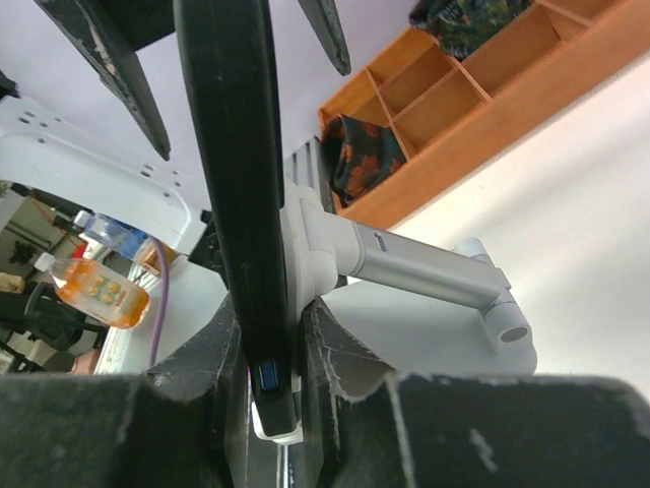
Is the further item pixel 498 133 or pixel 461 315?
pixel 498 133

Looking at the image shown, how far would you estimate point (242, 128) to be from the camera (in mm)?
72

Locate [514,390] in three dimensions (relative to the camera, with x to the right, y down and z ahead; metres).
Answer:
(0.014, 0.011, 0.035)

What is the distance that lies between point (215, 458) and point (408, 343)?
0.124m

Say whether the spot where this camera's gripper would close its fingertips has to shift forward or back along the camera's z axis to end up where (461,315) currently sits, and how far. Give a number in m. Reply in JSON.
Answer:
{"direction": "forward", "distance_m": 0.036}

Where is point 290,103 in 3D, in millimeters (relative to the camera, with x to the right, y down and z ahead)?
(-54, -219, 680)

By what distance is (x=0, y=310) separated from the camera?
250.3 cm

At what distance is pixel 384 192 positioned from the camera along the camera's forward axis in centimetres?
43.2

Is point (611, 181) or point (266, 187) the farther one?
point (611, 181)

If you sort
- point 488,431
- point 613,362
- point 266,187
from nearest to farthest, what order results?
point 488,431 → point 266,187 → point 613,362

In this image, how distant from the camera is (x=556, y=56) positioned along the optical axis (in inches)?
14.37

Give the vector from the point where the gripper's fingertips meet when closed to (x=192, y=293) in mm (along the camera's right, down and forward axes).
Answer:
(-203, 64, 557)

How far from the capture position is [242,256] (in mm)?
88

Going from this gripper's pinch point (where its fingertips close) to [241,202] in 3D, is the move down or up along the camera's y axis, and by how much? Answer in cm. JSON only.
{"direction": "up", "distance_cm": 2.5}

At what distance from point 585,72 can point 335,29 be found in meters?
0.279

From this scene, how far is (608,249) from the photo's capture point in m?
0.302

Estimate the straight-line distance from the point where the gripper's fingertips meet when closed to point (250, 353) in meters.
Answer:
0.046

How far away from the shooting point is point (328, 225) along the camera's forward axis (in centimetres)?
13.8

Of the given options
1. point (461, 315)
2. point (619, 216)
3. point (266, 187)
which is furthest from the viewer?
point (619, 216)

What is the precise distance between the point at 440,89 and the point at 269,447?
0.387 m

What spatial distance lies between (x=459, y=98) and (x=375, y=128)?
0.303 ft

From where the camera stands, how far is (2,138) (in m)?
0.318

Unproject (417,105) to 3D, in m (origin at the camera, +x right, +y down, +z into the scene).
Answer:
(0.096, -0.145, 0.471)

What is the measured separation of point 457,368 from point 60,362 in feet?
11.279

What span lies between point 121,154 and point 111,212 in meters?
0.054

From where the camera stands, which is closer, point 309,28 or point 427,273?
point 427,273

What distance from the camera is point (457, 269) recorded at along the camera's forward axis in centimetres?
16.3
